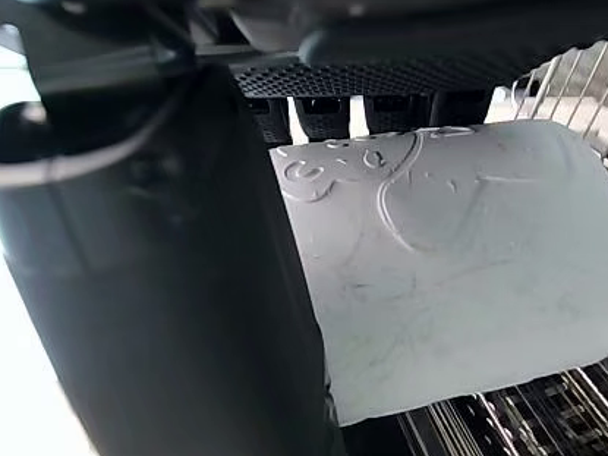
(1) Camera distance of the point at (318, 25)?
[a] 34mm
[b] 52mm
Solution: b
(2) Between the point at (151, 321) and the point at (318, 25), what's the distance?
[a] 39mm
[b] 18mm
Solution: a
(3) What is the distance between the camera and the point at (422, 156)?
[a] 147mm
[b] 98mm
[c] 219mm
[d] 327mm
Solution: b
